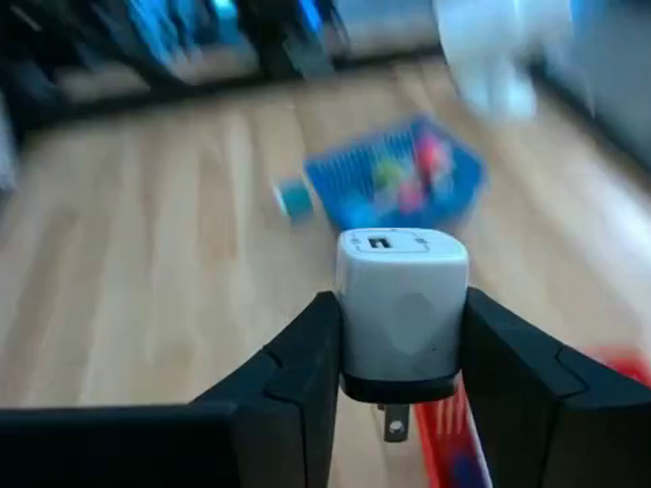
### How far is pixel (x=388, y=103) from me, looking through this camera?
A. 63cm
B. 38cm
A. 63cm

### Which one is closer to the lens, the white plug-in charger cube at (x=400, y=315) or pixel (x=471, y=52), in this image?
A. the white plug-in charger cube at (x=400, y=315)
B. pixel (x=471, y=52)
A. the white plug-in charger cube at (x=400, y=315)

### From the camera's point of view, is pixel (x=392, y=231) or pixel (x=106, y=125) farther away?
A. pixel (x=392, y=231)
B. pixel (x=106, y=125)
B. pixel (x=106, y=125)

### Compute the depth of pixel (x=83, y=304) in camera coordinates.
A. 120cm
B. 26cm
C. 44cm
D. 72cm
C. 44cm

